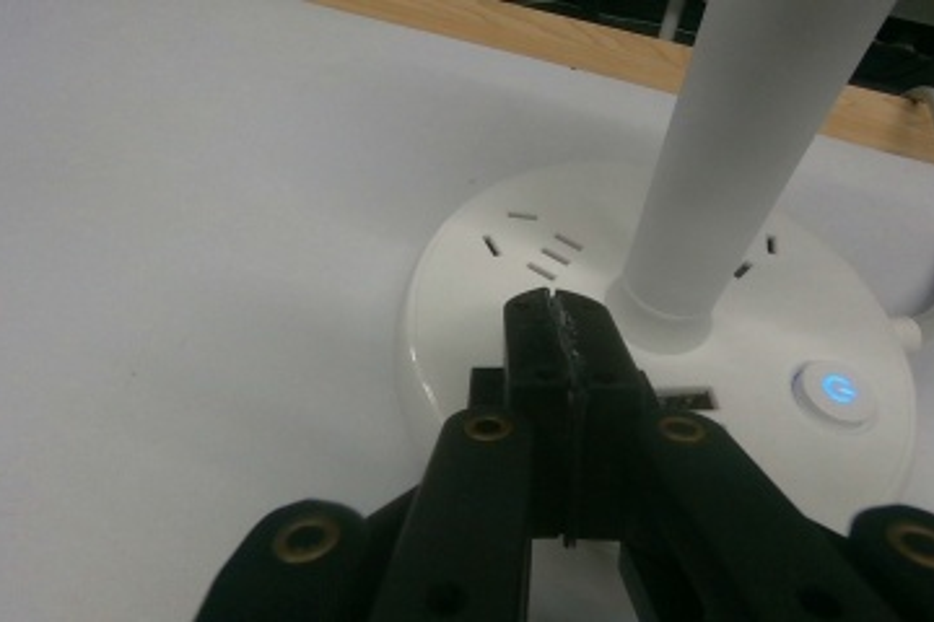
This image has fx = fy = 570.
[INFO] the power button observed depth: 11.5 centimetres.
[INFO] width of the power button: 1.7 centimetres.
